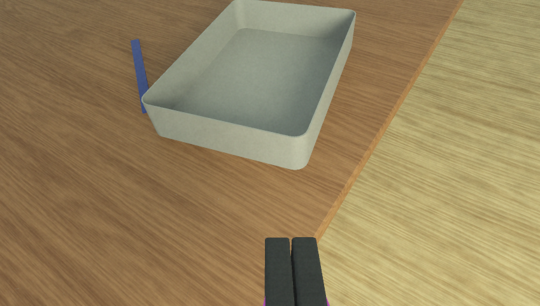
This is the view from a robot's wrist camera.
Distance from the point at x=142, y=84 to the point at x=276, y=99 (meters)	0.200
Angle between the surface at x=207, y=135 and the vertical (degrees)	0
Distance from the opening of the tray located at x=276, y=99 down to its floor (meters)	0.050
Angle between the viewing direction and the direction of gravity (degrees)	40
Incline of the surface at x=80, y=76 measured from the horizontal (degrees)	0
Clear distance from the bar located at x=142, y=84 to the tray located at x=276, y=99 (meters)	0.024
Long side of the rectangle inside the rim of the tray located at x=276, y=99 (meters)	0.268
